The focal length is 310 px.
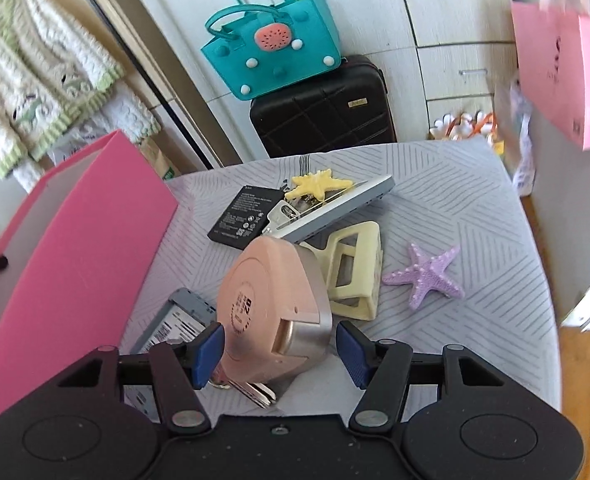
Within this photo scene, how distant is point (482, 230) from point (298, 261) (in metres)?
0.136

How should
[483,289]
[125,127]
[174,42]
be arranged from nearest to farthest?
1. [483,289]
2. [174,42]
3. [125,127]

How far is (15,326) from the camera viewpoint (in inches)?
5.41

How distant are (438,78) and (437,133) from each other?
0.188 m

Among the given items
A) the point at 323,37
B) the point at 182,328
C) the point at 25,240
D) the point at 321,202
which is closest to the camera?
the point at 182,328

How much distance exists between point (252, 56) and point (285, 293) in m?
0.715

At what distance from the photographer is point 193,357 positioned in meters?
0.096

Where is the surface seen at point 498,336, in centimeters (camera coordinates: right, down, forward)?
(11.6, 5.2, 14.1)

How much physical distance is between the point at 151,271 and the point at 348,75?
65.6cm

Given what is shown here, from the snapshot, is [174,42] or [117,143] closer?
[117,143]

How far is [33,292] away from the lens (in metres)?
0.156

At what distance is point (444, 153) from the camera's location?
0.240 m

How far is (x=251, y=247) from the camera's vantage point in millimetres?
152

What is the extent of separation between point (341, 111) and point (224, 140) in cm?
73.1

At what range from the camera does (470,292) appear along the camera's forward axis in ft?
0.536

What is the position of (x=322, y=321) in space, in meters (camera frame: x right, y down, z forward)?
(0.012, 0.034, 0.127)

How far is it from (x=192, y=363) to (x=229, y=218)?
187 mm

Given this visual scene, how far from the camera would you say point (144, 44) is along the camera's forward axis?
2.887ft

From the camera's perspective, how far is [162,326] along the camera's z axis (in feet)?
0.713

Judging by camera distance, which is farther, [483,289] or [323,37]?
[323,37]

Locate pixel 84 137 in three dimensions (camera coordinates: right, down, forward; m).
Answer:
(-0.951, -0.490, 1.128)

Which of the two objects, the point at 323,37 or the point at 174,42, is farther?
the point at 174,42

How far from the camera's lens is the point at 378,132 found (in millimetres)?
759
